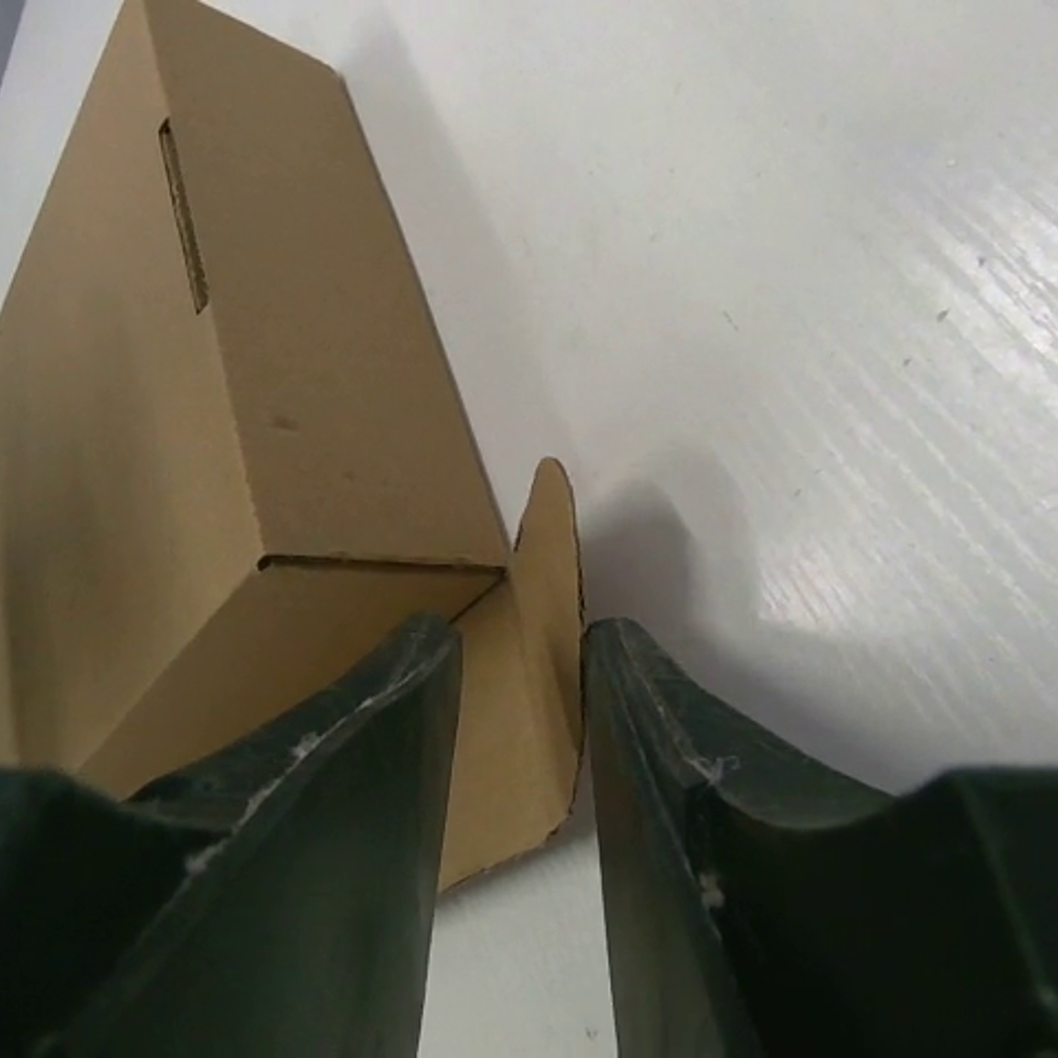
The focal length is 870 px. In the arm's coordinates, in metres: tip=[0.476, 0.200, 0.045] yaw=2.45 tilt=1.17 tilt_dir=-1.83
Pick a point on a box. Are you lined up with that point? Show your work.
Box: at (210, 474)
Spot straight below the gripper: (584, 630)
Offset right in the image ≈ -0.056 m
Offset up in the image ≈ 0.030 m
Image right, in the arm's axes = (cos(yaw), sin(yaw)) = (cos(2.45), sin(2.45)) = (-0.770, 0.638)
Image up, in the arm's axes = (-sin(yaw), cos(yaw)) = (-0.638, -0.770)
Move = offset right * image right + offset up * image up = -0.056 * (-0.770, 0.638) + 0.030 * (-0.638, -0.770) = (0.024, -0.059) m
New position = tip + move = (0.476, 0.200) + (0.024, -0.059) = (0.500, 0.141) m
Length of the move = sqrt(0.024^2 + (-0.059)^2) = 0.064 m
Lined up (within 0.02 m)? 0.064 >= 0.02, so no
